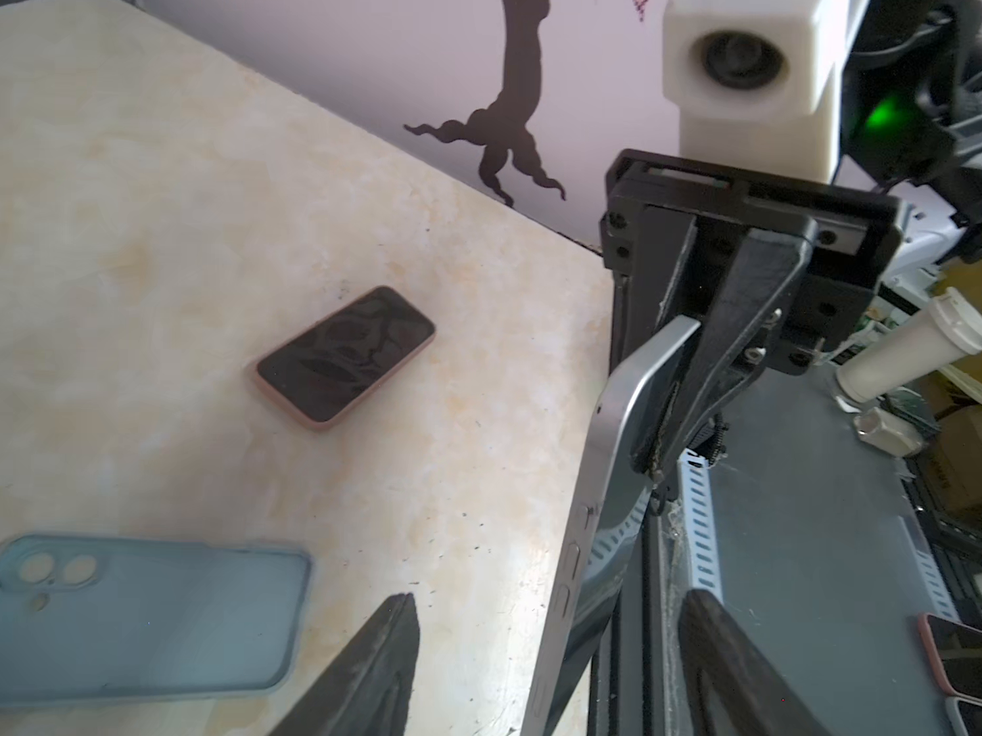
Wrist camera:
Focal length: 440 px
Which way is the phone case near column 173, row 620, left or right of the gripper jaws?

Left

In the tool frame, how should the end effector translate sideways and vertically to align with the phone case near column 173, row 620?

Left: 8.1 inches, down: 5.6 inches

